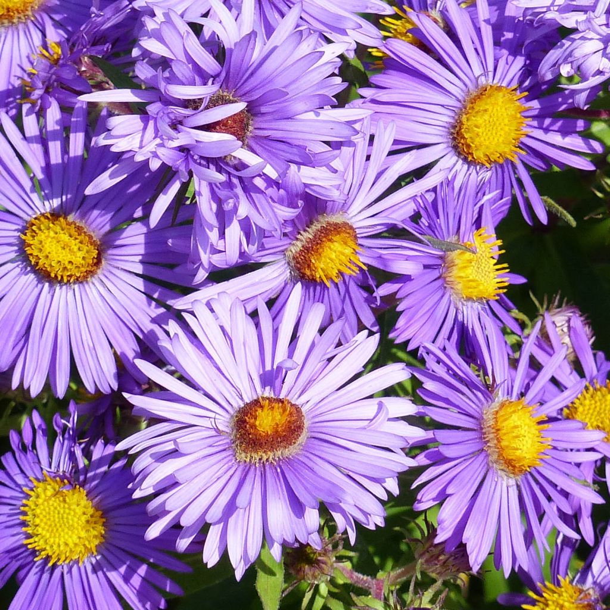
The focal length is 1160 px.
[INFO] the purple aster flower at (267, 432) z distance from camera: 154 millimetres
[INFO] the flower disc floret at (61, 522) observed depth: 169 millimetres
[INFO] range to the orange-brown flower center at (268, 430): 154 millimetres
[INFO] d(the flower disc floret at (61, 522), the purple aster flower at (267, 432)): 37 millimetres
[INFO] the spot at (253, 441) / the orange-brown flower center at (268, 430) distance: 3 millimetres
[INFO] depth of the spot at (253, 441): 155 millimetres
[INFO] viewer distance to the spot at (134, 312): 167 millimetres
